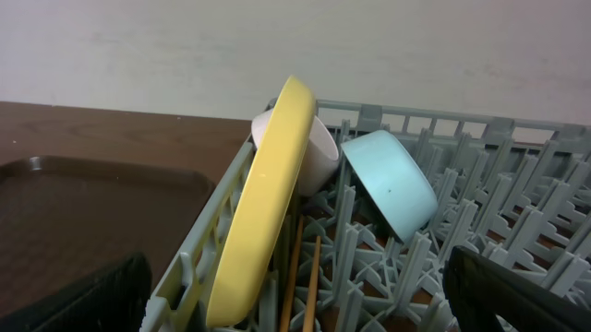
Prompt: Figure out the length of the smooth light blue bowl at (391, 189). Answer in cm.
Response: ~10.3 cm

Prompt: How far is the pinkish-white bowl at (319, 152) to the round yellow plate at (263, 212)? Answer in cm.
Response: ~19.2 cm

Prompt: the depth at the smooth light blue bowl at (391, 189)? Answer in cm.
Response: ~25.9 cm

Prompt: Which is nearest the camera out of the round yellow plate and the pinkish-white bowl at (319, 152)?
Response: The round yellow plate

